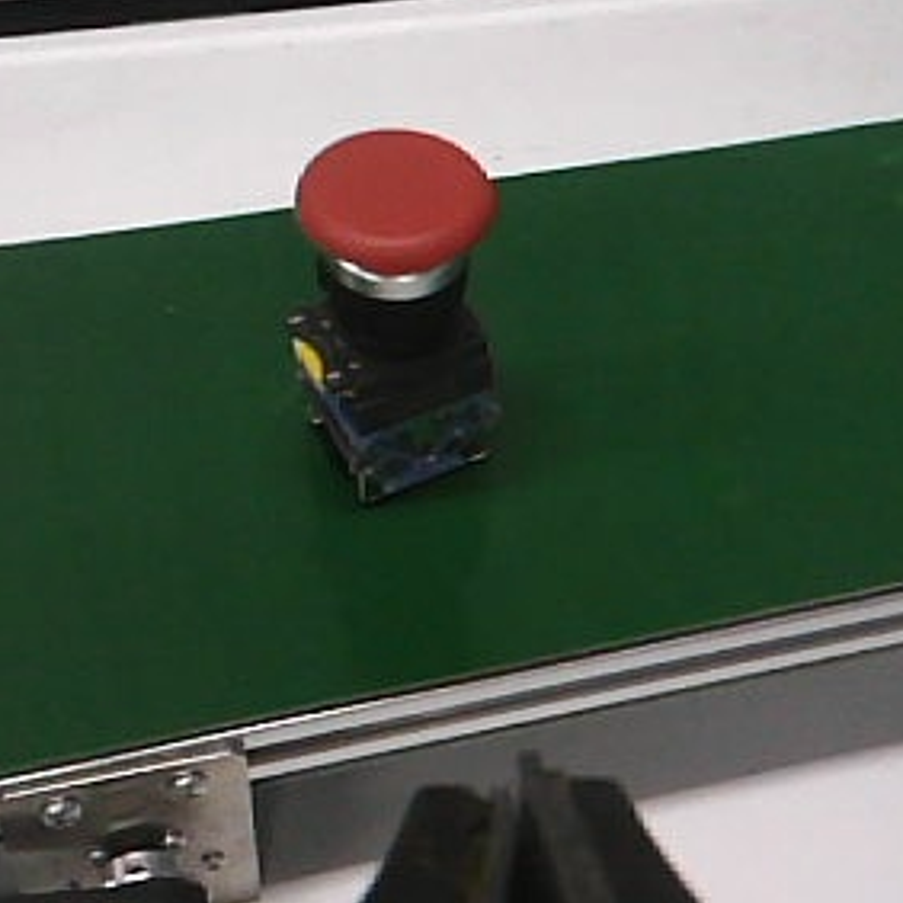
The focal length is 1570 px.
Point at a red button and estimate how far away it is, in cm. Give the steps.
Location: (395, 200)
Edges: (309, 166), (481, 235)
Span in pixels = sqrt((481 - 309)^2 + (235 - 166)^2) = 185 px
Actual span: about 3.6 cm
Distance = focal length * actual span / span in pixels = 1570 * 3.6 / 185 = 30.6 cm
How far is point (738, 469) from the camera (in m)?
0.36
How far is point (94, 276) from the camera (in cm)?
39.1
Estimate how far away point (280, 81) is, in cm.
55.3
